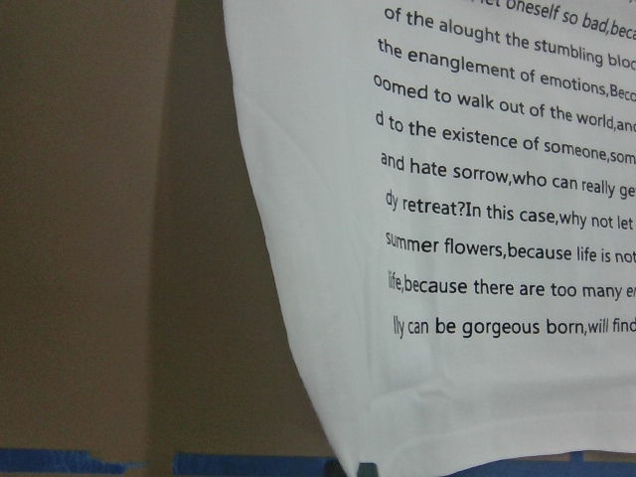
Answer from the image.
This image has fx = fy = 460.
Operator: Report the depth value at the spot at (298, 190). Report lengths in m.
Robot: about 0.207 meters
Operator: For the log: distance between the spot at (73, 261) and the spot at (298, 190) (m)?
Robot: about 0.111 meters
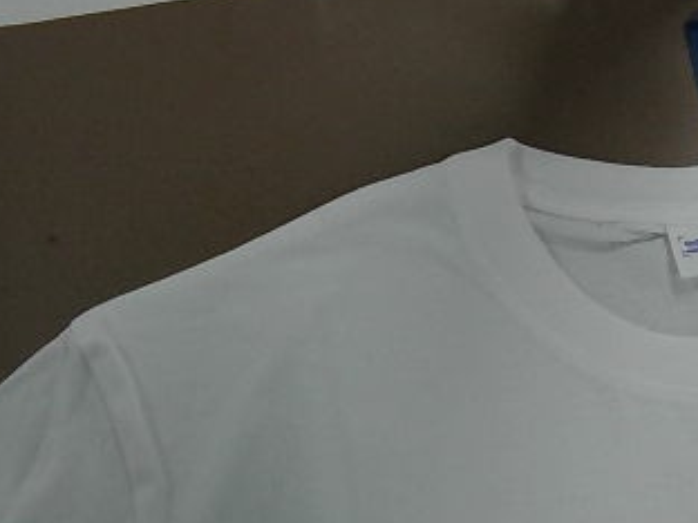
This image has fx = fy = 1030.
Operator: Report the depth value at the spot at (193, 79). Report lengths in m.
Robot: about 0.461 meters
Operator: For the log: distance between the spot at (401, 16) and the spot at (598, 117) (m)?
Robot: about 0.100 meters
